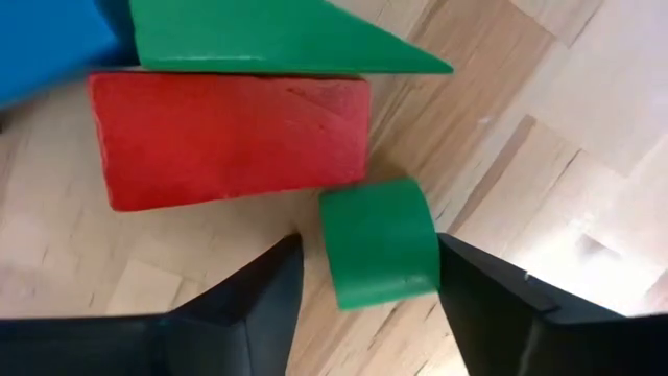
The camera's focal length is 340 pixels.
Q: Which thirds line would the red bar have to cross the centre of the frame to reach: left or right?
A: right
Q: With the camera looking straight north, which compass direction, east or west, leads from the red bar toward the small green block @ column 378, row 242?
A: east
Q: Viewed from the camera, which direction does the green wedge move if it trades places with the small green block @ column 378, row 242: right or left?
A: right
Q: Which statement about distance from the camera is false: the small green block @ column 378, row 242 is nearer or the green wedge is nearer?
A: the small green block is nearer
Q: If depth is the z coordinate along the optical axis, pointing away from the lens, is the depth of the green wedge lower than that of the small green block @ column 378, row 242?
A: yes
